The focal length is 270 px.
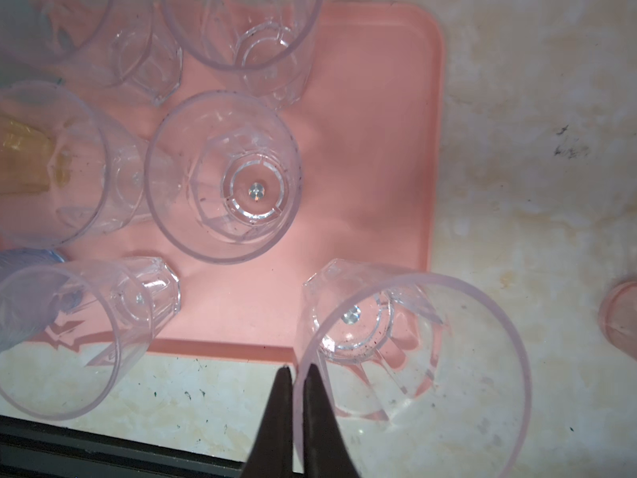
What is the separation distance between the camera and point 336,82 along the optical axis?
214 millimetres

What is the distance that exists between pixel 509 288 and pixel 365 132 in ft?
0.556

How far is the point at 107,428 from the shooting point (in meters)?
0.245

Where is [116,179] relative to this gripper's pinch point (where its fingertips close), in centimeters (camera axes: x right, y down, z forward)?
(-10.6, -7.8, 4.6)

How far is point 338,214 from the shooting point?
225 mm

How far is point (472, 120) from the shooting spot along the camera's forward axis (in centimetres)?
22.2

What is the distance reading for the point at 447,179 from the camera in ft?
0.742

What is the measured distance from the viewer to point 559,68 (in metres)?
0.219

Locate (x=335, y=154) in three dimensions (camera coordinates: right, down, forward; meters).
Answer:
(0.013, -0.065, 0.220)

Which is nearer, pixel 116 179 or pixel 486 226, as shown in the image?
pixel 116 179

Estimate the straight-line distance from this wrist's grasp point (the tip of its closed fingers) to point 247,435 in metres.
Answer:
0.202

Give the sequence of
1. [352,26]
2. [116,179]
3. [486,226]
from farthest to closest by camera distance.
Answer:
[486,226] → [352,26] → [116,179]

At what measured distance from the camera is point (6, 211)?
14.3cm

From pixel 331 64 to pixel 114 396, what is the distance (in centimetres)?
33.8

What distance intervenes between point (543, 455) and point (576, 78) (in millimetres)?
291

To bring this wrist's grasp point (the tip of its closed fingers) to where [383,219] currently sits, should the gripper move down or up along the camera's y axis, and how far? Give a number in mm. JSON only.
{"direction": "up", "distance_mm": 62}

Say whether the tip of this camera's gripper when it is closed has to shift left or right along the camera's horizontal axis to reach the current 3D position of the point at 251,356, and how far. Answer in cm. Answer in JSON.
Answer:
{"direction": "left", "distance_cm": 5.1}

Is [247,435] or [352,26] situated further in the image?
[247,435]

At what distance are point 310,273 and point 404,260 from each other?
0.258 ft

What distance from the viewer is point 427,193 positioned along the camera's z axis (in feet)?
0.721

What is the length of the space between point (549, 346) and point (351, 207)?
7.75 inches

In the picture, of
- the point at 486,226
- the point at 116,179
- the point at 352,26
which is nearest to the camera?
the point at 116,179

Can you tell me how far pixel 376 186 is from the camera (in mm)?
223

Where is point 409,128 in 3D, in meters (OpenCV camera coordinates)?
(0.073, -0.084, 0.218)

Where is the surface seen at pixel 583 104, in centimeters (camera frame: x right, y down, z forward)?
(20.7, -9.9, 22.2)

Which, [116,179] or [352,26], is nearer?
[116,179]

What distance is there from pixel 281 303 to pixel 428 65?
0.217 metres
